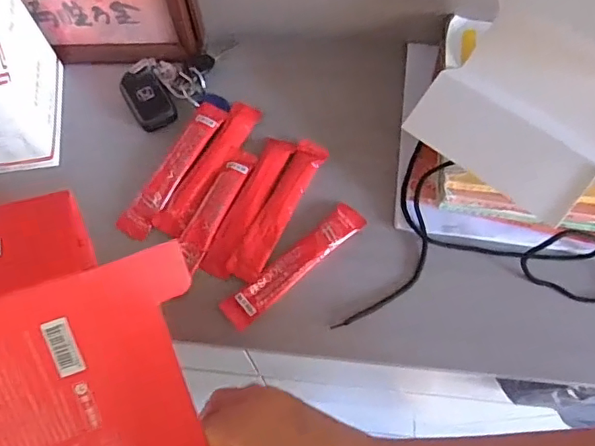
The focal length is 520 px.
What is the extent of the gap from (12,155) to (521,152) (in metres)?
0.444

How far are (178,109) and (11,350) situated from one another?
0.317m

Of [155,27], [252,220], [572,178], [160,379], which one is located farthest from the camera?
[155,27]

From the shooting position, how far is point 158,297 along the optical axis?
0.271m

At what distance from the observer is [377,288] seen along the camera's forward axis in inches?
18.10

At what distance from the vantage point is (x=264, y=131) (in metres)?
0.519

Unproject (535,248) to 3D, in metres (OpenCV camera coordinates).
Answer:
(0.206, 0.021, 0.456)

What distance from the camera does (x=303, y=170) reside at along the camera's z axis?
488mm

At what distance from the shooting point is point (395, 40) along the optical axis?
1.811 ft

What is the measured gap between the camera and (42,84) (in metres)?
0.482

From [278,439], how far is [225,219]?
23.2 centimetres

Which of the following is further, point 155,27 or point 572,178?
point 155,27

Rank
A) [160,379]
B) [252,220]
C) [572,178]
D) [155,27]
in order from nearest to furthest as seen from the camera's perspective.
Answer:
[160,379], [572,178], [252,220], [155,27]

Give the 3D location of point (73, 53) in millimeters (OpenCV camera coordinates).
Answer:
(-235, -178, 538)

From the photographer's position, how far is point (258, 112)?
20.31 inches

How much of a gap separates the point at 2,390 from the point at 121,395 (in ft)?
0.186

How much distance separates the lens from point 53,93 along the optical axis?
506mm

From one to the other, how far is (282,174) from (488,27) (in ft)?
0.796

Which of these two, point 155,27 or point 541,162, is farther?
point 155,27

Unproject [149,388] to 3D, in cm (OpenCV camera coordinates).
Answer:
(-7.7, 8.6, 27.5)

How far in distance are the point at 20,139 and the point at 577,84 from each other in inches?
19.46

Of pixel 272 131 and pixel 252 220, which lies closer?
pixel 252 220

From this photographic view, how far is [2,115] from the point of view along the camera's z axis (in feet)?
1.364
